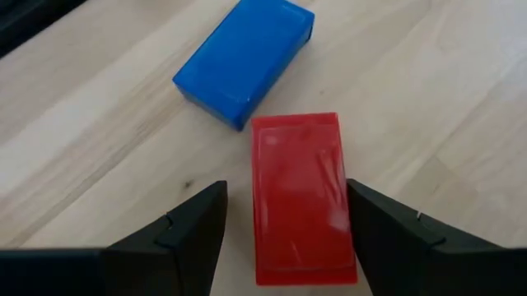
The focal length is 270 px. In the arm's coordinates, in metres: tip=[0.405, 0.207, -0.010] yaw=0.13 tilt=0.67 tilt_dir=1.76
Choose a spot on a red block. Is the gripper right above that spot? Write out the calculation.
Red block: pixel (304, 196)
Going straight down, the gripper lands at: (288, 192)
Offset right in the picture ≈ 0.005 m
Offset up in the picture ≈ -0.004 m
Picture right, in the arm's axes = (cos(yaw), sin(yaw)) = (cos(0.13), sin(0.13)) = (0.992, 0.130)
Picture up, in the arm's axes = (-sin(yaw), cos(yaw)) = (-0.130, 0.992)
Move = offset right * picture right + offset up * picture up = 0.005 * (0.992, 0.130) + (-0.004) * (-0.130, 0.992) = (0.005, -0.003) m
New position = tip + move = (0.405, 0.207) + (0.005, -0.003) = (0.410, 0.204) m
Length of the move = sqrt(0.005^2 + (-0.003)^2) = 0.006 m
Lined up (within 0.02 m)? 0.006 < 0.02, so yes
